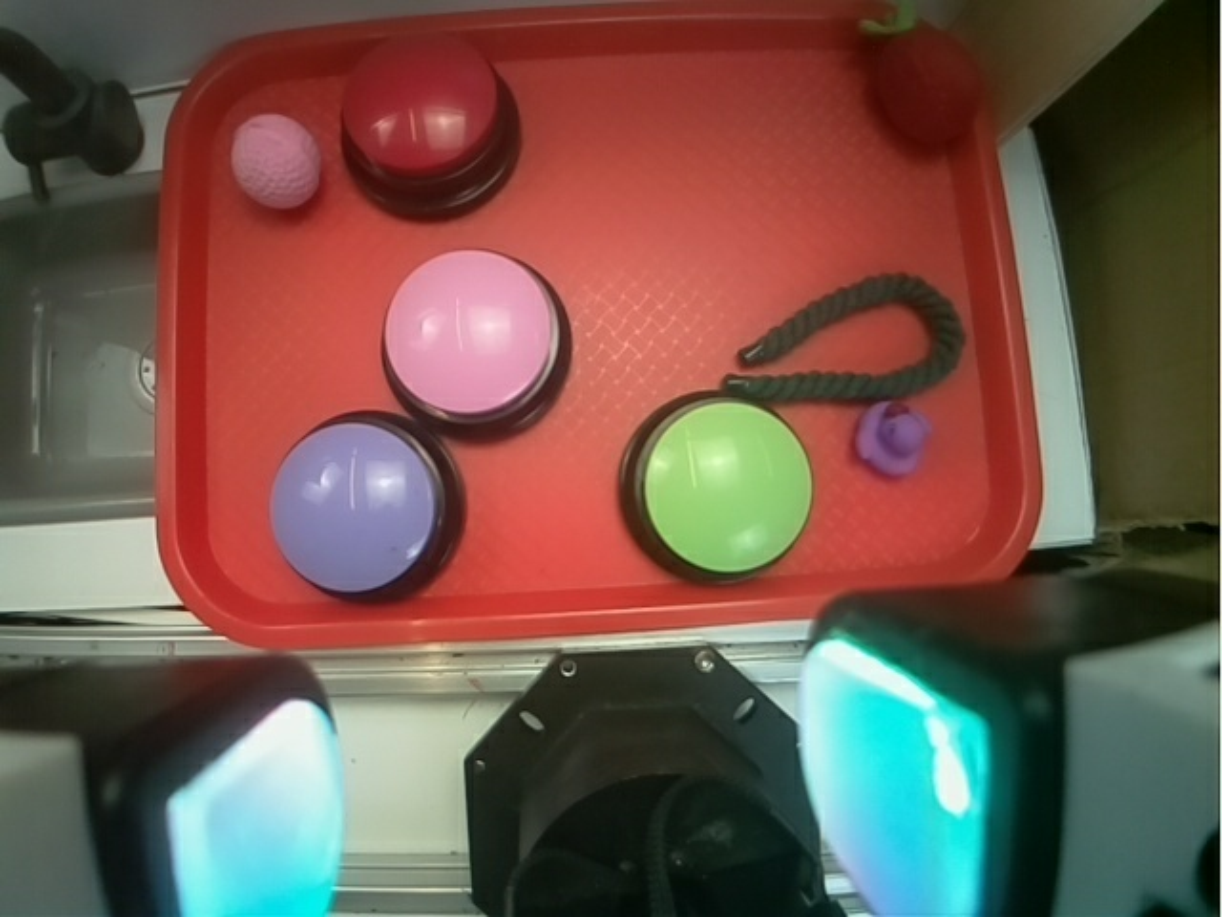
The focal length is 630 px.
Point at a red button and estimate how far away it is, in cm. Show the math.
Position in the image: (422, 90)
Endpoints: (344, 106), (495, 106)
Span in pixels = 495 − 344 = 151 px
Actual span ≈ 6.8 cm
Distance = focal length × actual span ÷ span in pixels = 630 × 6.8 ÷ 151 = 28.4 cm
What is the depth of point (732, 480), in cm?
26.2
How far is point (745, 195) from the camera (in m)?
0.306
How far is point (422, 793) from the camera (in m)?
0.289
